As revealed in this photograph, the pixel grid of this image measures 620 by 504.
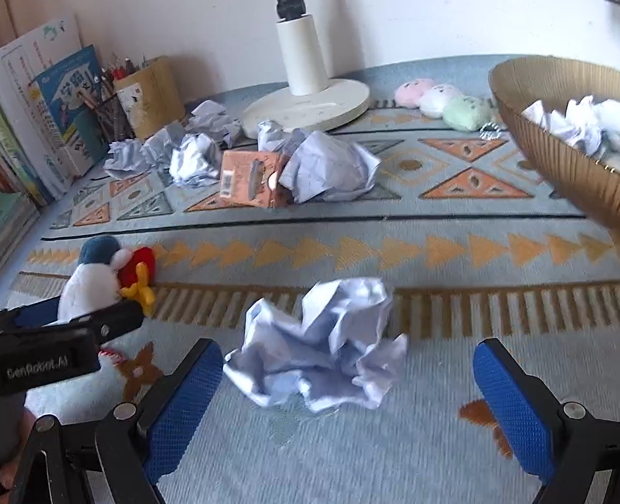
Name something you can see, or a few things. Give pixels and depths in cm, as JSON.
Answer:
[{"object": "crumpled paper ball", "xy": [321, 347], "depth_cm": 12.5}]

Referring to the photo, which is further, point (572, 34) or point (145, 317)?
point (572, 34)

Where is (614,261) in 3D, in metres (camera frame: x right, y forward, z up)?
(0.186, 0.134, -0.006)

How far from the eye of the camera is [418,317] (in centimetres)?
15.3

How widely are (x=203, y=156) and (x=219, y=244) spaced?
0.306ft

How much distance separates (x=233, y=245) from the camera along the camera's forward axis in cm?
22.4

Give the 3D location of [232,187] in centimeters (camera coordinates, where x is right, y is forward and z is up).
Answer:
(-6.0, 24.0, 4.9)

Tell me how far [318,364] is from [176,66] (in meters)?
0.520

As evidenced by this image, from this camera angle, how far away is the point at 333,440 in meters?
0.122

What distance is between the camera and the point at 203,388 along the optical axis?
0.095 metres

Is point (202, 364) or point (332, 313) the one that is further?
point (332, 313)

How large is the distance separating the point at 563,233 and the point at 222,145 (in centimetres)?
34.0

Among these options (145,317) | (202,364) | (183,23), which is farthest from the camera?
(183,23)

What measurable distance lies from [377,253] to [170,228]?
0.582 feet

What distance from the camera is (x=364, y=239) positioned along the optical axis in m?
0.198

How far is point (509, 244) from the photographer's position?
16.7cm

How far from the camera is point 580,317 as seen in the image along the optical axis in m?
0.123

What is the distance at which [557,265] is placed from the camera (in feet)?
0.484
